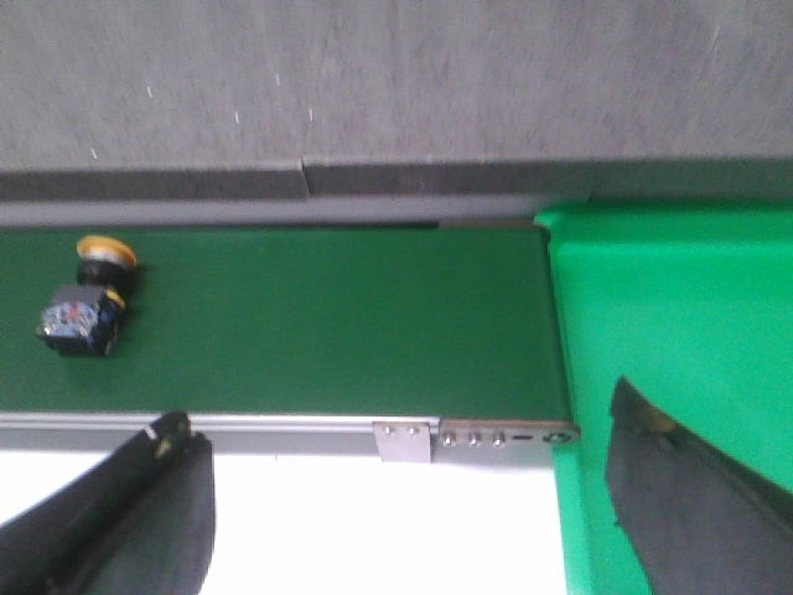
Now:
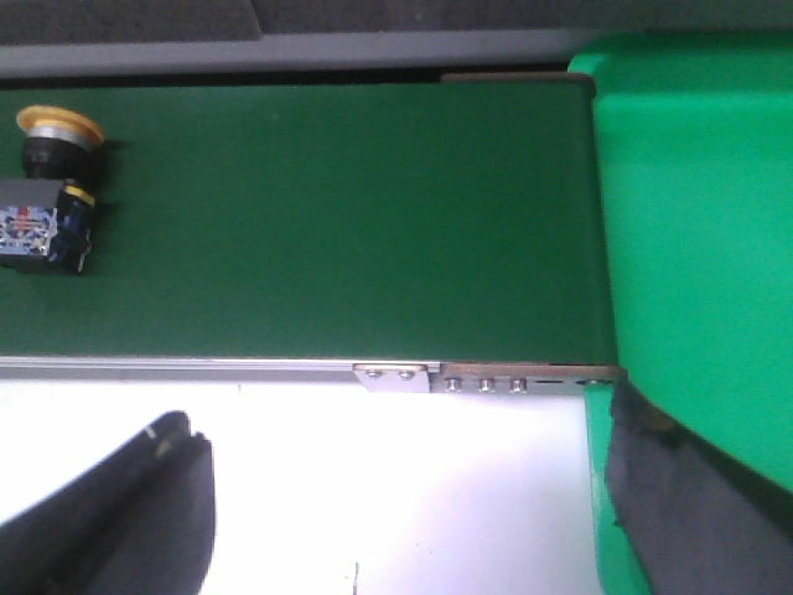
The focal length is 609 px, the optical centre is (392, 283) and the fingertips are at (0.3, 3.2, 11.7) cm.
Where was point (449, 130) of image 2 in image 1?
[443, 259]
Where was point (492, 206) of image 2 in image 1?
[474, 309]
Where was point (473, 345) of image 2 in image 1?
[463, 406]
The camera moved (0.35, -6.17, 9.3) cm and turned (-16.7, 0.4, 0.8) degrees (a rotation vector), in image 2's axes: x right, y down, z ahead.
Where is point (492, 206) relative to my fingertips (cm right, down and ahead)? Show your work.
Match in image 1: (474, 309)
Lens distortion: small
Corrected for the turn = (474, 309) rotated by (16.7, -0.4, -0.8) degrees = (471, 127)
Disparity in y = 127 - 206 = -79 px
Pixels from centre = 127 - 283 = -156 px
Depth = (focal length · move down - pixels from centre · move ahead) / disparity = (609 · (-6.17) - (-156) · 9.3) / (-79) = (-3757.53 - (-1450.8)) / (-79) = -2306.73 / (-79) = 29.2 cm
Right of the camera = (x - centre x) · depth / focal length = (492 - 392) · 29.2 / 609 = 4.8 cm
Down from the camera = (y - centre y) · depth / focal length = (206 - 283) · 29.2 / 609 = -3.7 cm
Offset = (right, down, depth) - fingertips = (4.8, -3.7, 29.2) - (0.3, 3.2, 11.7) = (4.5, -6.9, 17.5) cm
Is that point where the fingertips would close? no
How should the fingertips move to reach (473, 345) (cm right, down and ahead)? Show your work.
Match in image 1: (463, 406)
Lens distortion: small
Corrected for the turn = (463, 406) rotated by (16.7, -0.4, -0.8) degrees = (458, 226)
Disparity in y = 226 - 345 = -119 px
Pixels from centre = 226 - 283 = -57 px
Depth = (focal length · move down - pixels from centre · move ahead) / disparity = (609 · (-6.17) - (-57) · 9.3) / (-119) = (-3757.53 - (-530.1)) / (-119) = -3227.43 / (-119) = 27.1 cm
Right of the camera = (x - centre x) · depth / focal length = (473 - 392) · 27.1 / 609 = 3.6 cm
Down from the camera = (y - centre y) · depth / focal length = (345 - 283) · 27.1 / 609 = 2.8 cm
Offset = (right, down, depth) - fingertips = (3.6, 2.8, 27.1) - (0.3, 3.2, 11.7) = (3.3, -0.4, 15.4) cm
Is that point where the fingertips would close? no
